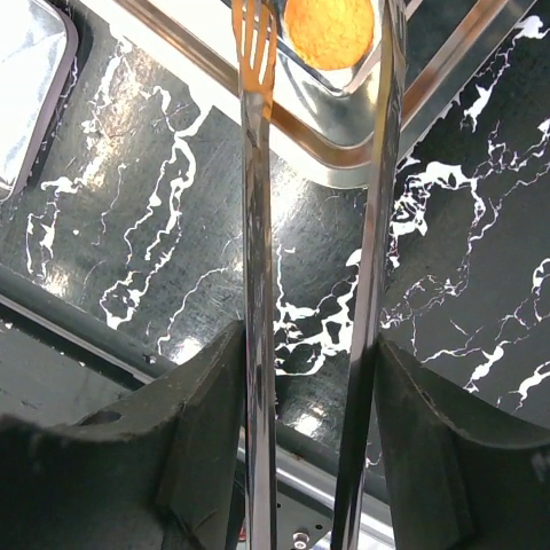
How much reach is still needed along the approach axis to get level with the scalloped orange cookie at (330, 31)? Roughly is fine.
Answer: 147 millimetres
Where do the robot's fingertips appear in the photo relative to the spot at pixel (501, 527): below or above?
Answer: above
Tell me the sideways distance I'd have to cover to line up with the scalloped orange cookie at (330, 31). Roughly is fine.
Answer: 9 millimetres to the right
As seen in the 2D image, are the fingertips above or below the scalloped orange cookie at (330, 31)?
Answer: below
